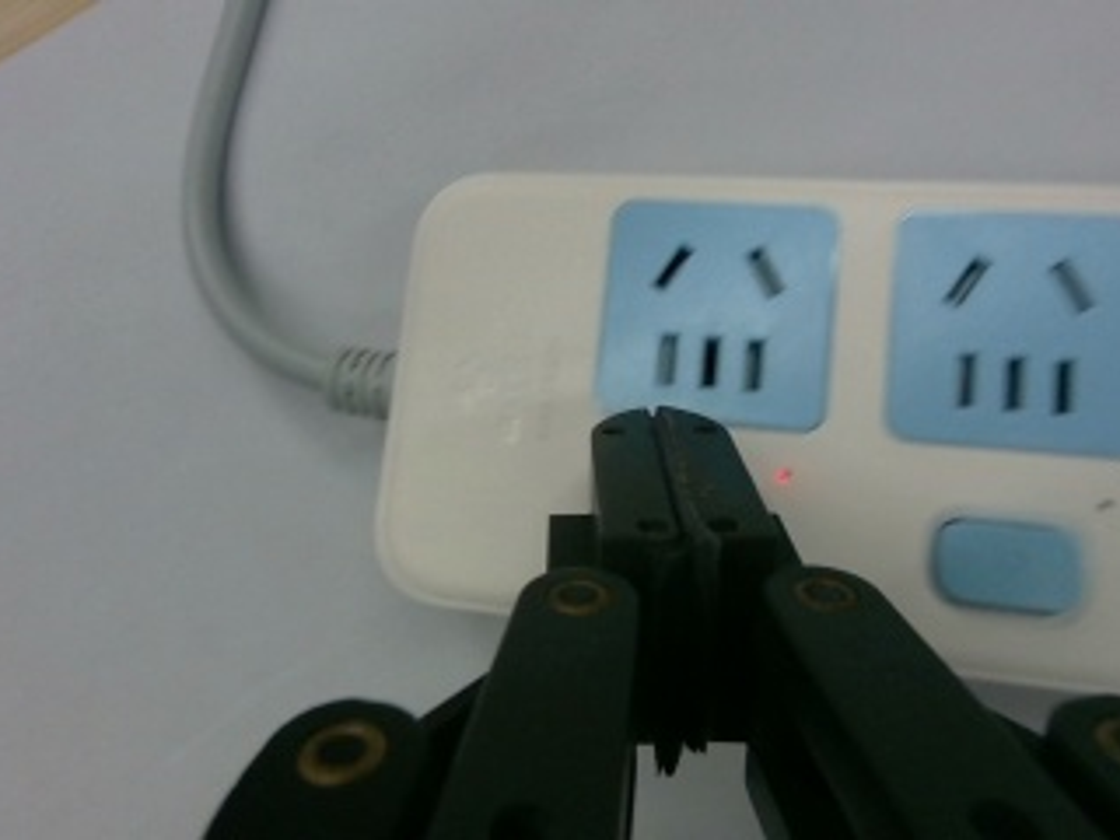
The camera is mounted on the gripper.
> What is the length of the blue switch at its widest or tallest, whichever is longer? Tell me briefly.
About 1.9 cm.
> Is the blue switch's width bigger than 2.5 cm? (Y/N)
N.
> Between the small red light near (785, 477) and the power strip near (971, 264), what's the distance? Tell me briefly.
That's roughly 4.0 cm.
